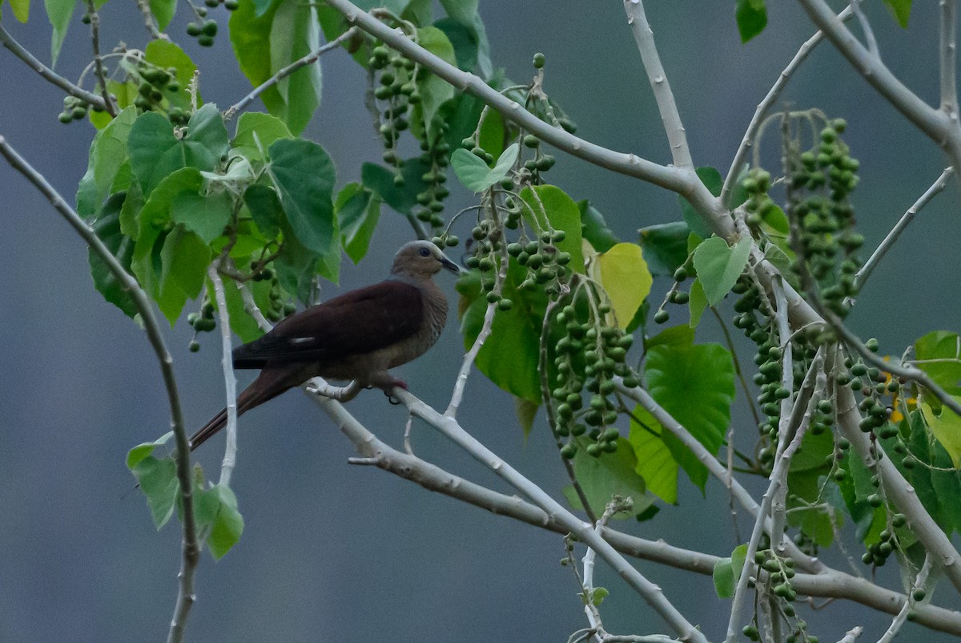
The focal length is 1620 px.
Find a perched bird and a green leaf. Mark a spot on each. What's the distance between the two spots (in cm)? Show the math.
Perched bird: pixel (347, 335), depth: about 179.3 cm
Green leaf: pixel (692, 396), depth: about 165.1 cm
Difference across the image: about 36.6 cm
Depth difference = 179.3 - 165.1 = 14.2 cm
Straight-line distance = sqrt(difference across the image^2 + depth difference^2) = sqrt(36.6^2 + 14.2^2) = 39.3 cm
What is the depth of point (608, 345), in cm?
139.0
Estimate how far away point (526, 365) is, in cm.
160.9
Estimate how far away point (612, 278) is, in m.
1.471
